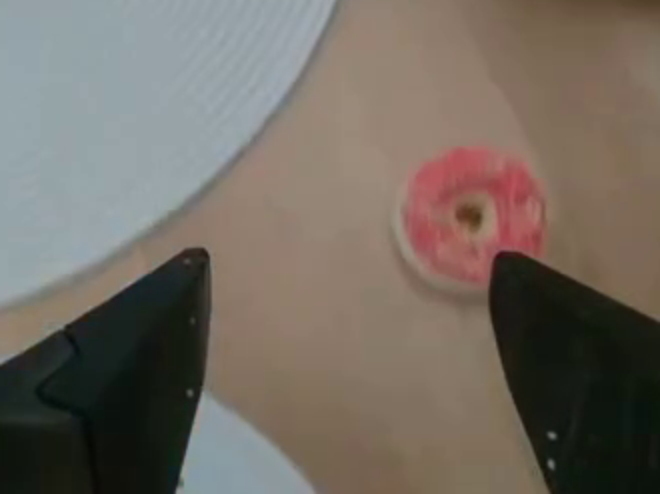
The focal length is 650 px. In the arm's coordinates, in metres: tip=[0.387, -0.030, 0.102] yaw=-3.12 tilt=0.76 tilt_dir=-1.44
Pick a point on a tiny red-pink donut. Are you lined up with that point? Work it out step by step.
Tiny red-pink donut: pixel (475, 217)
Where the gripper would land if lowered straight down: (362, 372)
Gap right in the image ≈ 0.037 m
Gap up in the image ≈ 0.046 m
Image right, in the arm's axes = (cos(yaw), sin(yaw)) = (cos(-3.12), sin(-3.12)) = (-1.000, -0.022)
Image up, in the arm's axes = (-sin(yaw), cos(yaw)) = (0.022, -1.000)
Move = gap right × image right + gap up × image up = 0.037 × (-1.000, -0.022) + 0.046 × (0.022, -1.000) = (-0.036, -0.047) m
New position = tip + move = (0.387, -0.030) + (-0.036, -0.047) = (0.351, -0.077) m
Length of the move = √((-0.036)² + (-0.047)²) = 0.059 m
Lined up (within 0.02 m)? 0.059 ≥ 0.02, so no
